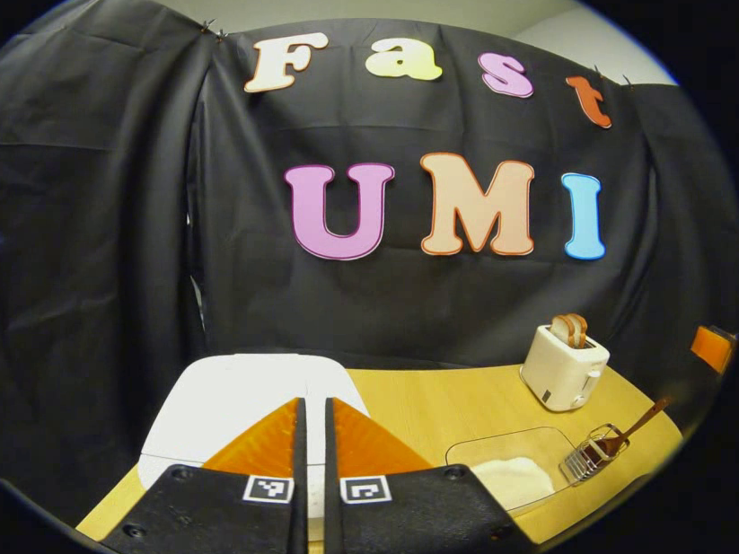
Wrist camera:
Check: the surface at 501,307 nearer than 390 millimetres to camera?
no
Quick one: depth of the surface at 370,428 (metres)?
Roughly 0.116 metres from the viewpoint.
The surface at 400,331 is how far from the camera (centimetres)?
The depth is 77.4 centimetres.
